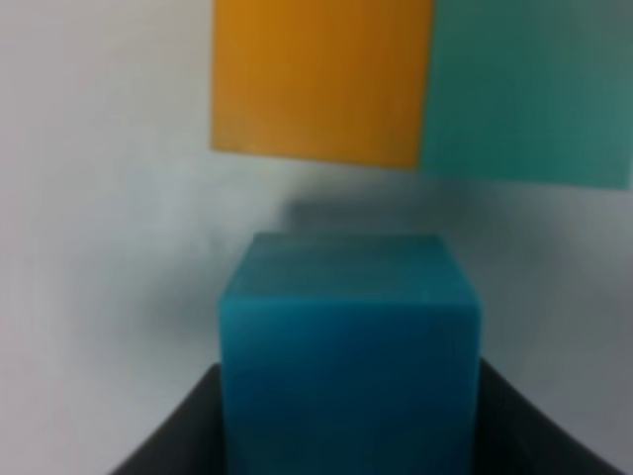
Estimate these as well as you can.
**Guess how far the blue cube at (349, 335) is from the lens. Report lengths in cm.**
It's 9.8 cm away.

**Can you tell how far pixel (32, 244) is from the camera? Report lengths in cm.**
Its depth is about 16.4 cm.

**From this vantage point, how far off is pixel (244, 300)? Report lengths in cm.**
That's 9.7 cm.

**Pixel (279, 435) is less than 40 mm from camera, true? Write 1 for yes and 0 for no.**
0

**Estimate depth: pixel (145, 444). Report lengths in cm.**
10.3 cm.

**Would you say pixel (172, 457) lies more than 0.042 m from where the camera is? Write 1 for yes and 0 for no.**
1

